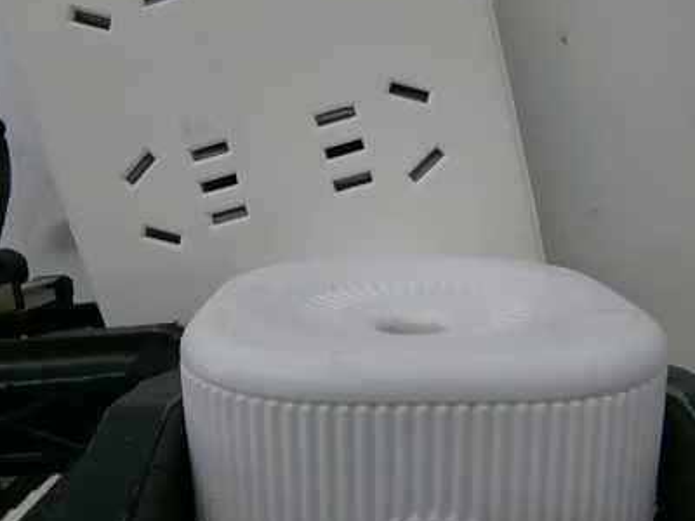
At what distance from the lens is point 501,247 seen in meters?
0.145

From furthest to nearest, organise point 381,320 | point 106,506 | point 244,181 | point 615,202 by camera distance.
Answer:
point 615,202, point 244,181, point 381,320, point 106,506

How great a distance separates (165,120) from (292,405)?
0.089m

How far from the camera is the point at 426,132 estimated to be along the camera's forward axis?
0.450ft

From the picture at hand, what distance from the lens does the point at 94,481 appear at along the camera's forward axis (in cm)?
6.4

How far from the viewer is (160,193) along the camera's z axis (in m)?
0.140

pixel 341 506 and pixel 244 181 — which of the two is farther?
pixel 244 181

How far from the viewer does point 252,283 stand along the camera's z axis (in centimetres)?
10.0

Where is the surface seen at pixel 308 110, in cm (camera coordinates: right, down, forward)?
(-0.8, -2.9, 13.5)

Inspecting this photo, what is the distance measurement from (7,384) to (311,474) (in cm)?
8.4

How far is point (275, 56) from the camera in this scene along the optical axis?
0.437 feet

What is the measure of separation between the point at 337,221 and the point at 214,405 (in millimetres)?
75

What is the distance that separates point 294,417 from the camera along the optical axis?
0.065 metres

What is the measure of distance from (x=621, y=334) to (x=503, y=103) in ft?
0.259

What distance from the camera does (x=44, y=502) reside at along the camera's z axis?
0.063 meters

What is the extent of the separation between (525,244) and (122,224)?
85 mm

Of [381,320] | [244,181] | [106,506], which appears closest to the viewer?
[106,506]

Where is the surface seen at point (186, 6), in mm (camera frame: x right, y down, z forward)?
(-31, -48, 132)

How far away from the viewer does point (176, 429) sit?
0.074 m

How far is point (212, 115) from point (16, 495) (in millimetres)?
89

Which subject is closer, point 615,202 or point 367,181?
point 367,181

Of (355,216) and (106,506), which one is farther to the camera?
(355,216)

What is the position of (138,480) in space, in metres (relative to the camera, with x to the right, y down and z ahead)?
(-0.020, 0.021, 0.064)
